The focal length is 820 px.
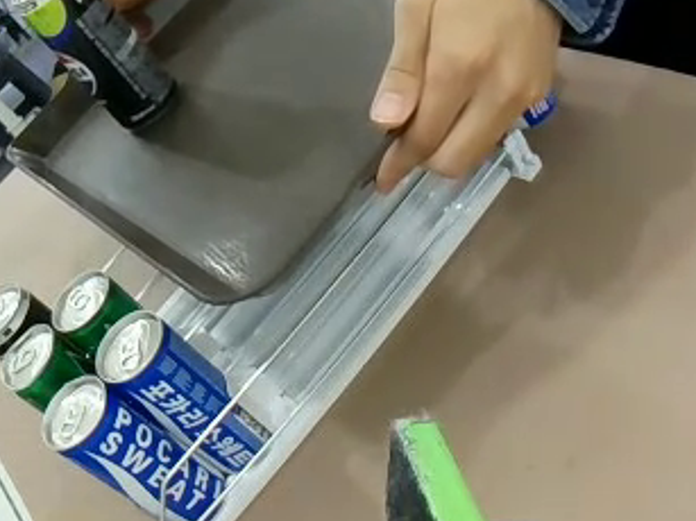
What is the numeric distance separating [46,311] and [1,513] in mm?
423

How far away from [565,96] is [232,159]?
11.50 inches

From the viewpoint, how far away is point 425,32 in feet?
1.356

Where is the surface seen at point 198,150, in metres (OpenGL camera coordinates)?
(-0.103, 0.076, -0.559)

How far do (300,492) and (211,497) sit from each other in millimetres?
61

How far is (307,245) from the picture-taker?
45.1cm

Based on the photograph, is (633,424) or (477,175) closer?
(633,424)

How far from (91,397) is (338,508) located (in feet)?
0.576

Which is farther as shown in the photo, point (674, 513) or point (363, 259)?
point (363, 259)

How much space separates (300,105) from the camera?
530mm

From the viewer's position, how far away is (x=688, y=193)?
542mm

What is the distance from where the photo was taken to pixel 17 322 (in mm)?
566

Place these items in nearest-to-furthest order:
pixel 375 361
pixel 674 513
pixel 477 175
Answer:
pixel 674 513 → pixel 375 361 → pixel 477 175

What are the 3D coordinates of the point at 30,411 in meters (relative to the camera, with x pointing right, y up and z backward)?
(-0.297, -0.146, -0.731)

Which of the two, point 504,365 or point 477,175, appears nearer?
point 504,365

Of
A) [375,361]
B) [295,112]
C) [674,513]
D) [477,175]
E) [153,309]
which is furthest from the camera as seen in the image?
[153,309]

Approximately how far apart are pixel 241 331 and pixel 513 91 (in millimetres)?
329

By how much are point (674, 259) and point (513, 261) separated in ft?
0.383

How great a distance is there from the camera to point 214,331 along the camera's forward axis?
669 millimetres

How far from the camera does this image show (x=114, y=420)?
0.475 metres

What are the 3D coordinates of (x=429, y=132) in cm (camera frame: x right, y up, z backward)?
(4.3, 6.6, -42.2)

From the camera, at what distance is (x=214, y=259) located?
1.569 feet

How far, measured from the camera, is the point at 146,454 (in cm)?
49.4
